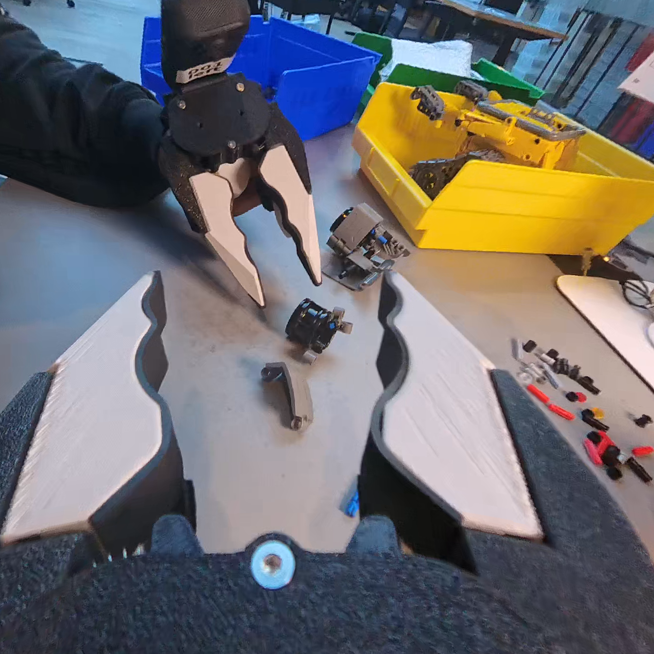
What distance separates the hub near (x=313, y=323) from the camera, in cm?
26.7 cm.
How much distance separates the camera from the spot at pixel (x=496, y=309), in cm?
38.9 cm.
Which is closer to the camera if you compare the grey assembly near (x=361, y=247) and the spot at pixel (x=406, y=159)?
The grey assembly near (x=361, y=247).
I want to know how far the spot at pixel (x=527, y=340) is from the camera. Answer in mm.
367 mm.
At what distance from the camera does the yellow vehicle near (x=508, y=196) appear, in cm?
39.8 cm.
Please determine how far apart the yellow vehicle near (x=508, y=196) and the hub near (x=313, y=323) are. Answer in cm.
25.5 cm.
